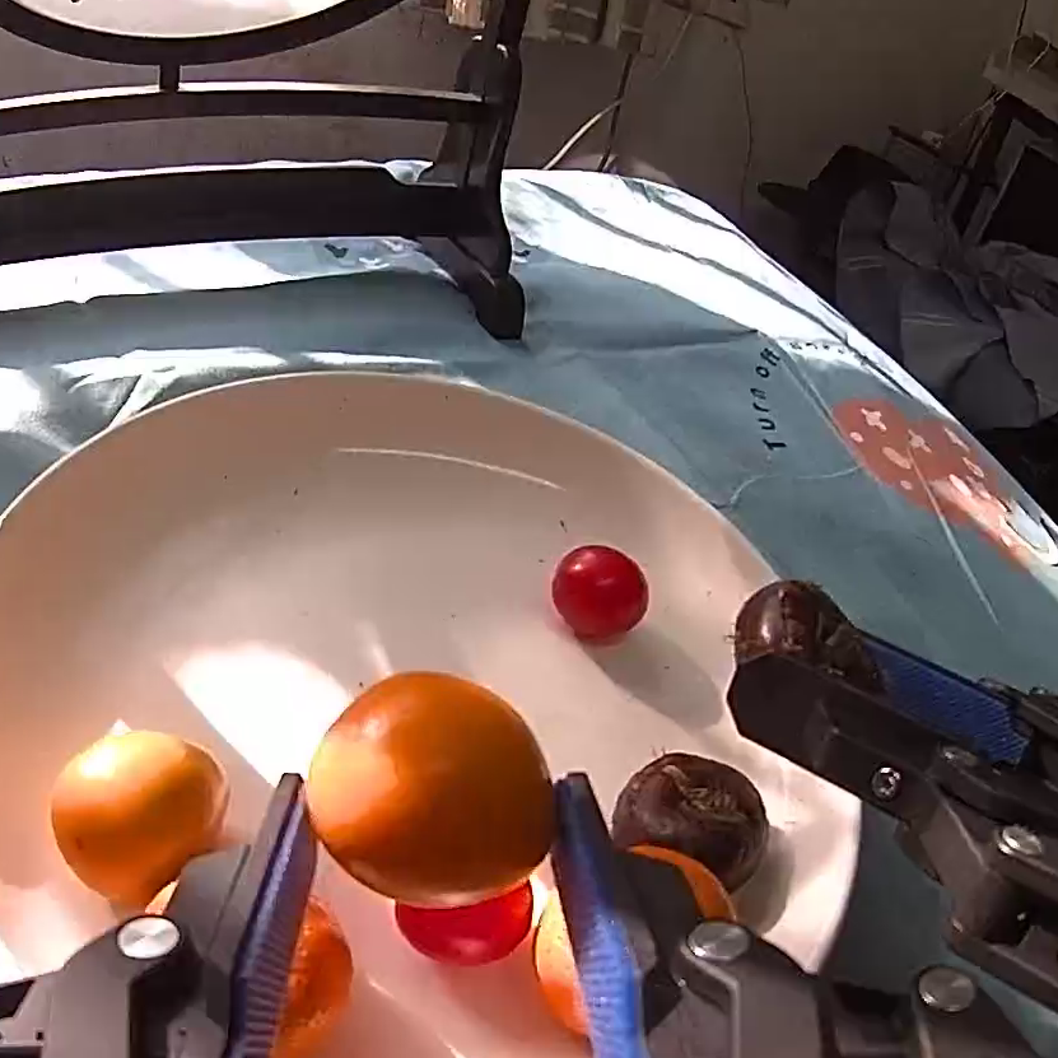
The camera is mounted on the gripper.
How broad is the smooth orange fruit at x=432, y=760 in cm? 3.7
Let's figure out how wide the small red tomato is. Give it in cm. 3.0
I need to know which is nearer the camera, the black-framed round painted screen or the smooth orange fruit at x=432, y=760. smooth orange fruit
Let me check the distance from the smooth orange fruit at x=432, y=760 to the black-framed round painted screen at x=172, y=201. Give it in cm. 34.6
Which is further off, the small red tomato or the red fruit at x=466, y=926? small red tomato
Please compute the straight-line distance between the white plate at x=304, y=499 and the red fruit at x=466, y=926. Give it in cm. 15.7
